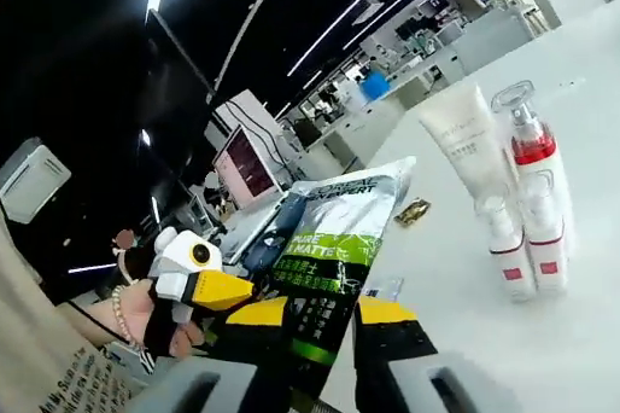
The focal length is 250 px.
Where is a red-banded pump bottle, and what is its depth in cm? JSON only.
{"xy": [527, 145], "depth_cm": 13.6}
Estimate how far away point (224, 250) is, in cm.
68.7
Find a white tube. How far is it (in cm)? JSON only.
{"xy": [461, 139], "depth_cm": 17.7}
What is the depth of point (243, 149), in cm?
71.9
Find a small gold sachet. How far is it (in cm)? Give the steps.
Position in the image: (413, 211)
Edges: (399, 225), (426, 200)
Span in pixels = sqrt((426 - 399)**2 + (225 - 200)**2) = 37 px
Physical span ~ 6.6 cm
Depth = focal length * physical span / span in pixels = 250 * 6.6 / 37 = 44.6 cm
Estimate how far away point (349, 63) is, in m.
4.878
